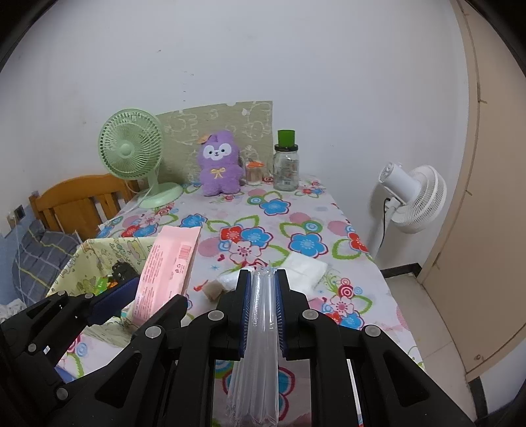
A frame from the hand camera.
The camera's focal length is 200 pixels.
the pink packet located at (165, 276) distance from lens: 14 cm
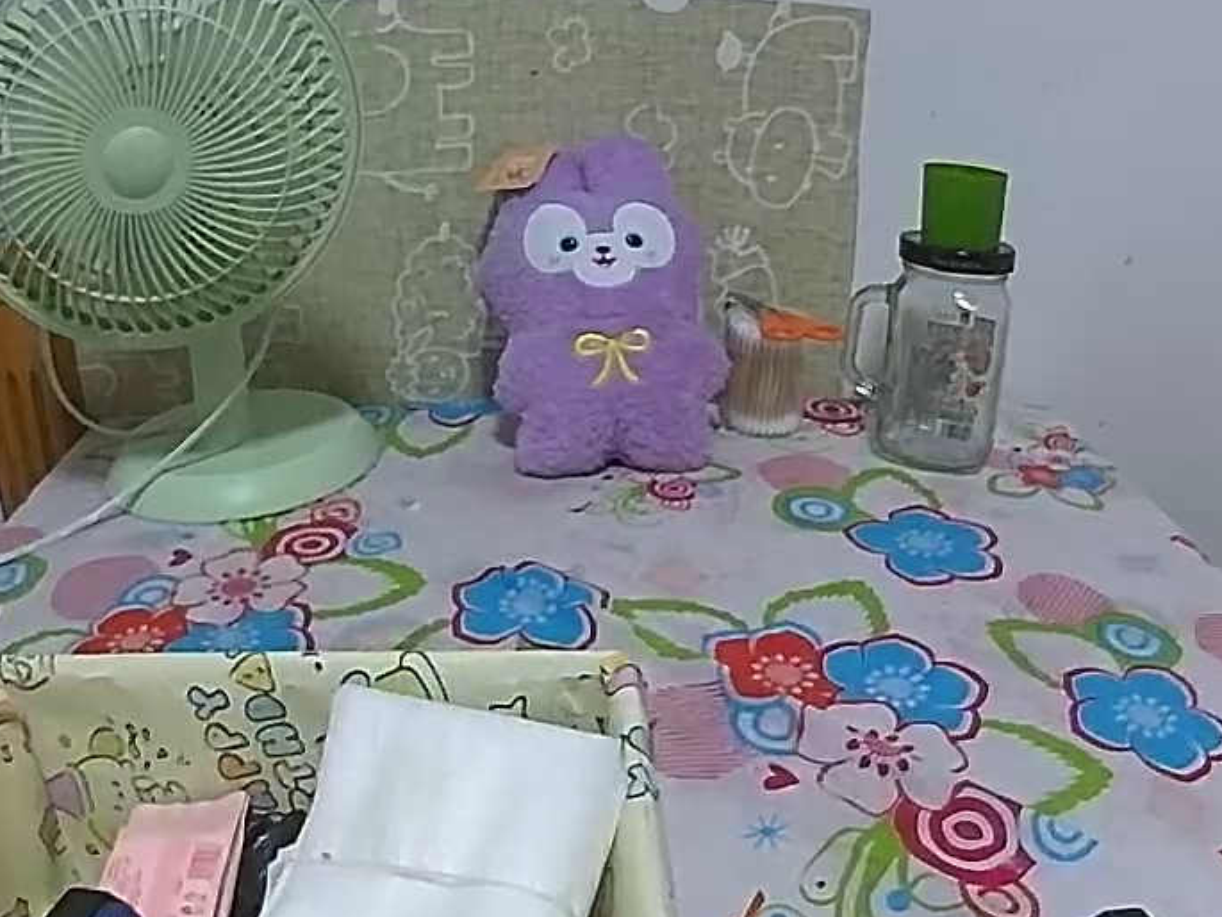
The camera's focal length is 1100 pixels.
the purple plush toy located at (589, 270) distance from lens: 64 cm
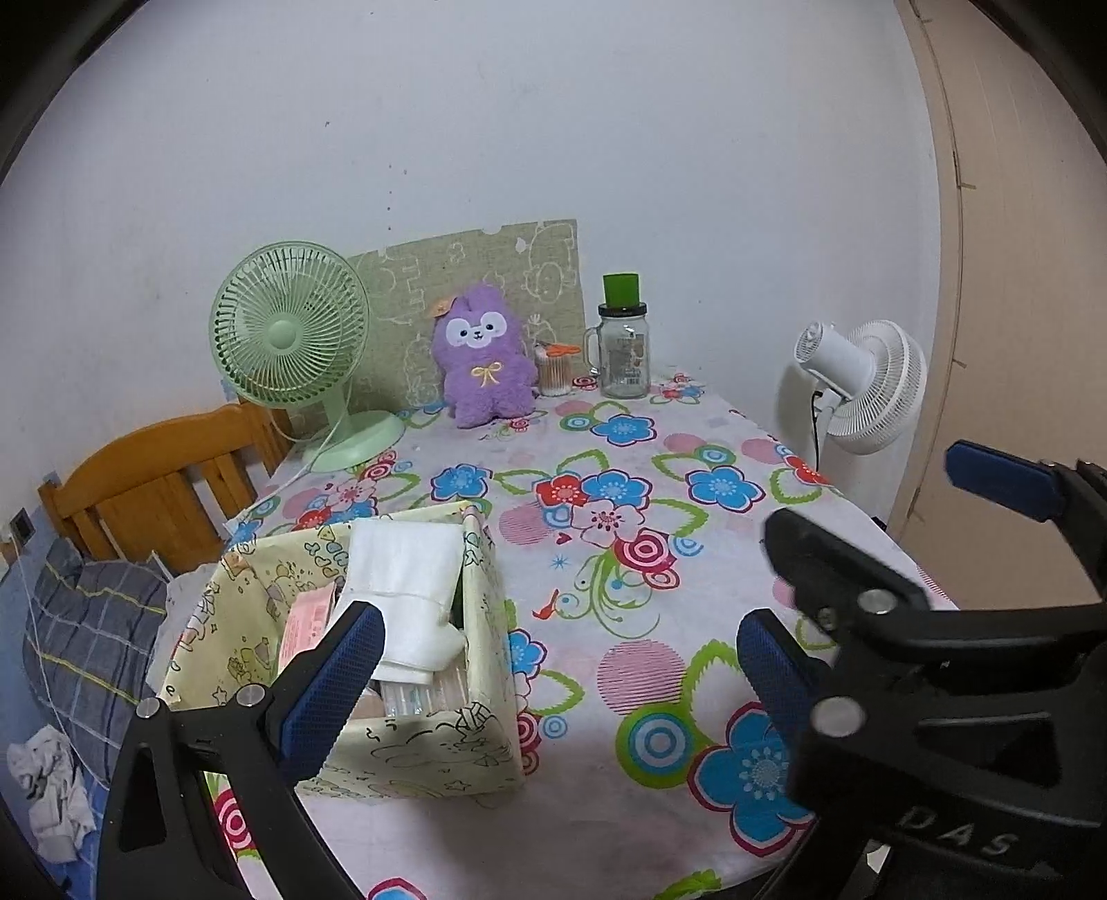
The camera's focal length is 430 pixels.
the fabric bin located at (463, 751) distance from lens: 16 cm
